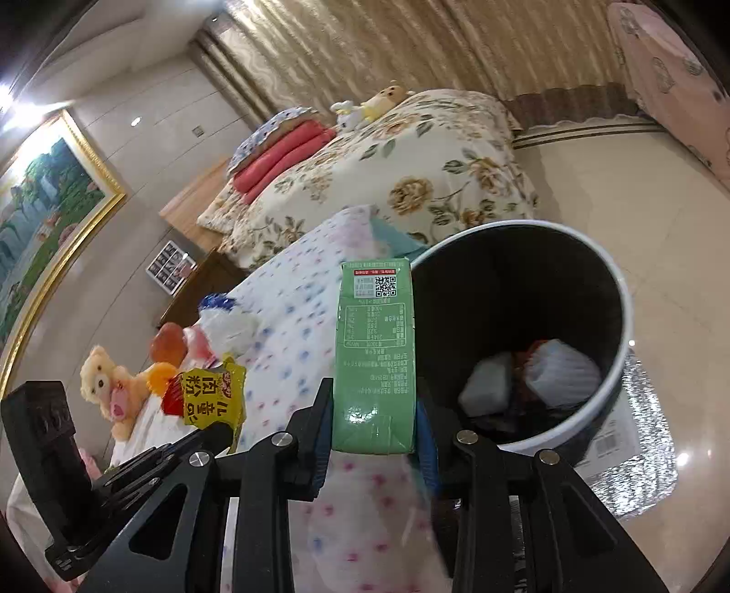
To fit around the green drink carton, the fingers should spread 1.3 inches.
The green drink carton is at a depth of 4.3 inches.
